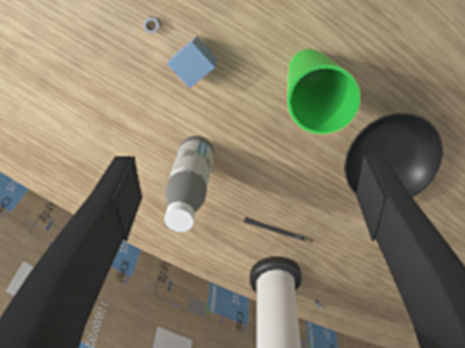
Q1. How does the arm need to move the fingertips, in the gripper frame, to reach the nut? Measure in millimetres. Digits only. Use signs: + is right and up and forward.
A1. -123, 9, 304

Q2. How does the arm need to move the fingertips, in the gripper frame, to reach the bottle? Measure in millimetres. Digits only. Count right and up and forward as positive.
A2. -65, -142, 195

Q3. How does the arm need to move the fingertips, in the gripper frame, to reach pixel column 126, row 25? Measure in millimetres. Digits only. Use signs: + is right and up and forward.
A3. -152, 9, 313

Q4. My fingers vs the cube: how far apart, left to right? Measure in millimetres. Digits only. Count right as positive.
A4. -63

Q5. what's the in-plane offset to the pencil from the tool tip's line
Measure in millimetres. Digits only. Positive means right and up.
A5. 46, -300

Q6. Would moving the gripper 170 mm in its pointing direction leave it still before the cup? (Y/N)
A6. Y

